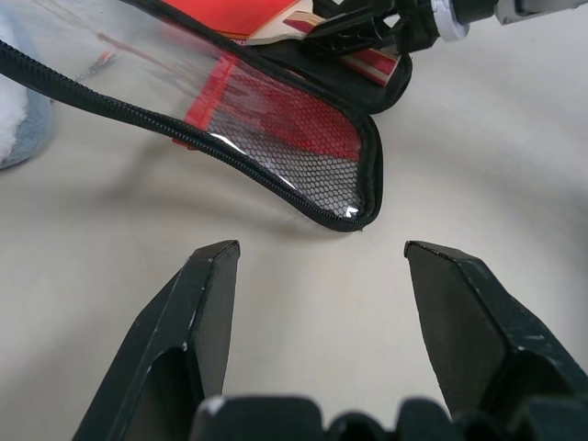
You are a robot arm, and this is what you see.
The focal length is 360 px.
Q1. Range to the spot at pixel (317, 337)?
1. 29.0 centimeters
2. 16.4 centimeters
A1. 2.

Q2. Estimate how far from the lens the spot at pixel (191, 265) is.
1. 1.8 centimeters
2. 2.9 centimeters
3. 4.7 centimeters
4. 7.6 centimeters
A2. 4.

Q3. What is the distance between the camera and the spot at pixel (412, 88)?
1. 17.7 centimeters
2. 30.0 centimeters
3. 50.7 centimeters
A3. 2.

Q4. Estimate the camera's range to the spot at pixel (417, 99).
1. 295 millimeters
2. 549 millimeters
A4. 1.

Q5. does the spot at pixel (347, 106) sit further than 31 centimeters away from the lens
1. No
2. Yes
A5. 1.

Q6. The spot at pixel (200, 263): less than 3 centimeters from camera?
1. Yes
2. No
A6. 2.

